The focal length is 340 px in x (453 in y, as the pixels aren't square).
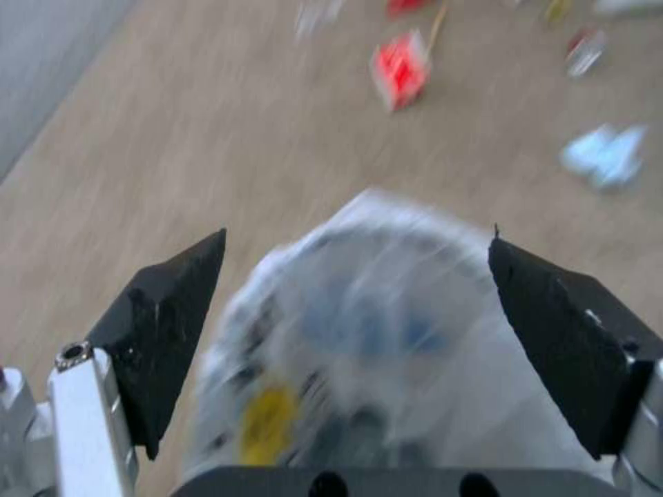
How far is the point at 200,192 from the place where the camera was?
0.603 m

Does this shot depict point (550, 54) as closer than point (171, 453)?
No

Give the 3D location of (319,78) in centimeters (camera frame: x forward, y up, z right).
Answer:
(73.6, 28.3, -2.9)

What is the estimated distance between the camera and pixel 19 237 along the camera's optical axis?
1.887 feet

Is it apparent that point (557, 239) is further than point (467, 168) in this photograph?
No

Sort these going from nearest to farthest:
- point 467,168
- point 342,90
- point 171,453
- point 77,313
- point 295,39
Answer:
1. point 171,453
2. point 77,313
3. point 467,168
4. point 342,90
5. point 295,39

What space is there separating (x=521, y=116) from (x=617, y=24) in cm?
36.5

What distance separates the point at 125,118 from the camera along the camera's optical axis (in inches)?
27.81

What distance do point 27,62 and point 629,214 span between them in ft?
4.258

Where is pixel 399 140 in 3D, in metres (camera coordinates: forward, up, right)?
(0.641, 0.157, 0.126)

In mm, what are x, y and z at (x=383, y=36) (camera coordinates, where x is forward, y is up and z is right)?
(796, 379, 120)

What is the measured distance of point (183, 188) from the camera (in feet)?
1.997

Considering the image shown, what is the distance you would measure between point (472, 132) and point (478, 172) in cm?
7.9

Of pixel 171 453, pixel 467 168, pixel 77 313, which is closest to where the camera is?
pixel 171 453

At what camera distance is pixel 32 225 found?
1.925ft

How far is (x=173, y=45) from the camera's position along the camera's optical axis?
0.823 m

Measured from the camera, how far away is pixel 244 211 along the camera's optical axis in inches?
22.81

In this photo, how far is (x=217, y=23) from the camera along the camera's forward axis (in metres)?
0.860

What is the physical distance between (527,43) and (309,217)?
60.3cm

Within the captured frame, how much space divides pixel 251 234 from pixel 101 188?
308mm

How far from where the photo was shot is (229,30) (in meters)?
0.841

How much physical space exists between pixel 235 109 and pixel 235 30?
0.240 meters

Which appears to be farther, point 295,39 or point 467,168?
point 295,39
